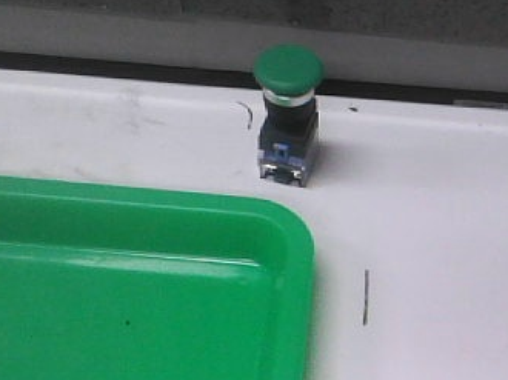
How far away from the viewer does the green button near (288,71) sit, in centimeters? Approximately 41.3 centimeters.
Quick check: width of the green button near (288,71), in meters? It measures about 0.037 meters.
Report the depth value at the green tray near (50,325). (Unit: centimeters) Roughly 39.1 centimeters from the viewpoint.
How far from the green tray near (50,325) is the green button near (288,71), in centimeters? Just about 18.4 centimeters.
